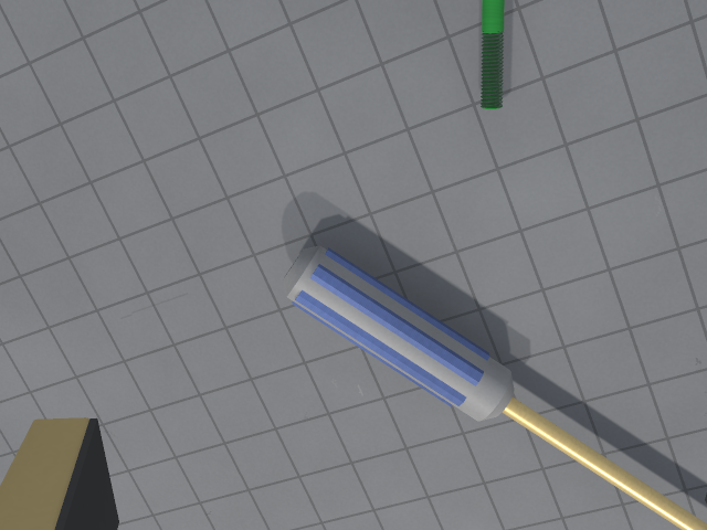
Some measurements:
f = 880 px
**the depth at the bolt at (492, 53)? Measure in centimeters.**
19.2 cm or so.

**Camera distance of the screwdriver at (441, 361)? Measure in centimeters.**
About 21.1 cm from the camera.

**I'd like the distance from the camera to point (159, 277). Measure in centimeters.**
Roughly 23.3 cm from the viewpoint.

